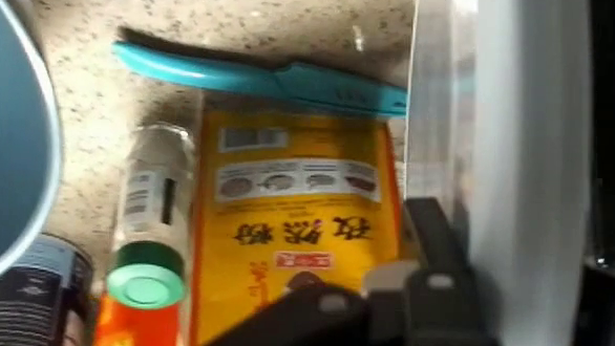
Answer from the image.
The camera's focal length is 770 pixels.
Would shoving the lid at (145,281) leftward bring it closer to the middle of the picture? no
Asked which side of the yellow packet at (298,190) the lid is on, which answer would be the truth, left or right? left
